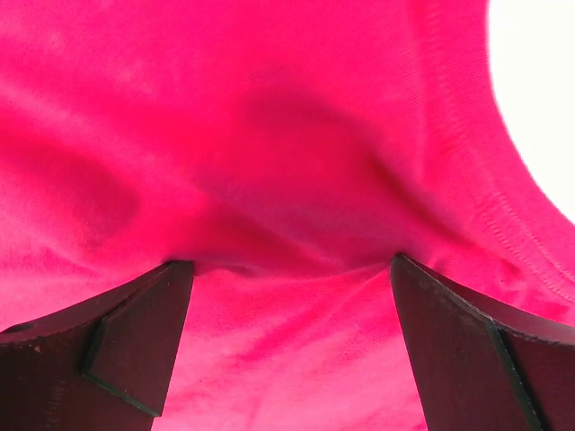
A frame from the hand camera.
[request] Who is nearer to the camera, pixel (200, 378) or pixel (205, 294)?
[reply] Pixel (205, 294)
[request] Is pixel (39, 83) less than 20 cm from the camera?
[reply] Yep
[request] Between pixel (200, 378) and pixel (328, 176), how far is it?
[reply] 12.6 cm
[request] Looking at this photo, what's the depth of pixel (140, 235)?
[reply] 13.8 cm
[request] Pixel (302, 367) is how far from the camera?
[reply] 18.6 cm
